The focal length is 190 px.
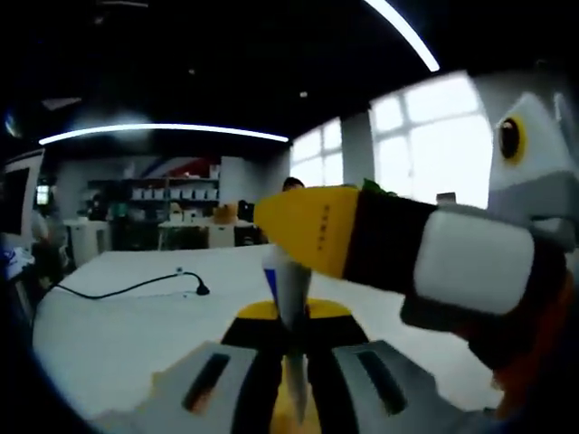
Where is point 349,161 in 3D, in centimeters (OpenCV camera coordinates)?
(89.8, -88.3, 293.2)

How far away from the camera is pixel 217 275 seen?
58.1cm

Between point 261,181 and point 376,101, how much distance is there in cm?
397.6

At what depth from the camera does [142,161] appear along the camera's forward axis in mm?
3621

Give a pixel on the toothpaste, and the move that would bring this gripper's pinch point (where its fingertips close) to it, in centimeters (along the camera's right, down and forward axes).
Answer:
(291, 298), offset (0.1, -1.1, -4.1)

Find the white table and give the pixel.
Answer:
(118, 334)

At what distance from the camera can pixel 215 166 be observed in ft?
15.49

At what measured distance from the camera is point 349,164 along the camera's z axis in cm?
293.2

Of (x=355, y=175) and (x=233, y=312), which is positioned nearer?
(x=233, y=312)

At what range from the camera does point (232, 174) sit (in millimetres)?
5005

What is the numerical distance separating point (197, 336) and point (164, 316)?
10.8 centimetres

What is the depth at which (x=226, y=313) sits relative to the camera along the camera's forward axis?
0.35 meters

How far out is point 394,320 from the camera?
0.30m

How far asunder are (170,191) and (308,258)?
5119mm

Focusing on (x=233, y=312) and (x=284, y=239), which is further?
(x=233, y=312)

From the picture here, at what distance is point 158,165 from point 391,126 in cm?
523.7

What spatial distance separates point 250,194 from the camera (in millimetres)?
5281

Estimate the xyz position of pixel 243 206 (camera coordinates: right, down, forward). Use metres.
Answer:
(-1.041, -0.174, 3.757)

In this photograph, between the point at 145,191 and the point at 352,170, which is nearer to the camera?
the point at 352,170
